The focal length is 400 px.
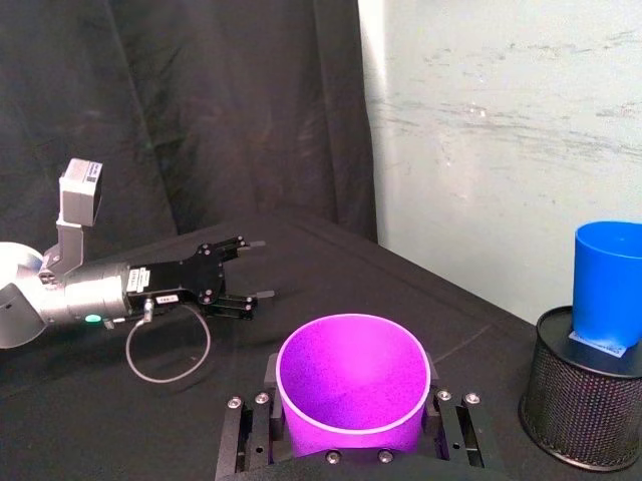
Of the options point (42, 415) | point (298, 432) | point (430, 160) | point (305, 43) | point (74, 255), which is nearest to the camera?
point (298, 432)

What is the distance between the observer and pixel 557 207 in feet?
2.21

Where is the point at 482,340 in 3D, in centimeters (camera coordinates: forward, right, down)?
(45.2, 18.6, 11.4)

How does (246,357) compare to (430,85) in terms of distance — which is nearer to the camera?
(246,357)

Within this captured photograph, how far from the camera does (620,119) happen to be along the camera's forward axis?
0.55 m

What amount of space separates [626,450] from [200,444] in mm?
353

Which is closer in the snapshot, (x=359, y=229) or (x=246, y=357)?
(x=246, y=357)

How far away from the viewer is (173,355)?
485 mm

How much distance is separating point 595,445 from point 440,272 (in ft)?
2.36

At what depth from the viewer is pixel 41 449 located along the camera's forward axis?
15.06 inches

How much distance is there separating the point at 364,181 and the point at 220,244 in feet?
2.00

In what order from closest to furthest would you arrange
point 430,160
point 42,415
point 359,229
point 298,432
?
point 298,432
point 42,415
point 430,160
point 359,229

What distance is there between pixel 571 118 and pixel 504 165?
0.15 m

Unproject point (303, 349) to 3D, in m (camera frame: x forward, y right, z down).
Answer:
(0.158, -0.007, 0.043)

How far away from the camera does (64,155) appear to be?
704 millimetres

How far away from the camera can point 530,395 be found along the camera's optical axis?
1.108ft

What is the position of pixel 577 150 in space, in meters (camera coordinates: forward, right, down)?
(0.618, 0.405, -0.143)

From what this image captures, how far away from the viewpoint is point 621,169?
57.0 cm

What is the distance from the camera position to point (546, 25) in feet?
1.97

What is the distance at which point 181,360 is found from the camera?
476mm

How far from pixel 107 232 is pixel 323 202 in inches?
18.84

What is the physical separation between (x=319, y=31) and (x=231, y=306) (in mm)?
662
